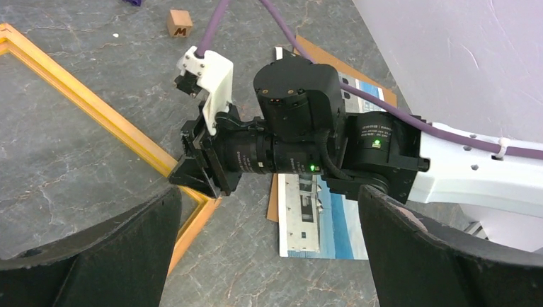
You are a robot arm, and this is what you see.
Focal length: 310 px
I'd like to know which is nearer the camera: the spot at pixel (301,85) or the spot at pixel (242,151).
The spot at pixel (301,85)
Can you see whether the spot at pixel (130,112) or the spot at pixel (479,62) is farther from the camera?
The spot at pixel (479,62)
Would you say the spot at pixel (478,149) or the spot at pixel (102,98) is farther from the camera?
The spot at pixel (102,98)
What is the distance between the camera and the spot at pixel (12,89) in centimetres?
35.4cm
In the actual world, the spot at pixel (478,149) is how far from the spot at pixel (242,151) in centimetres?
21.4cm
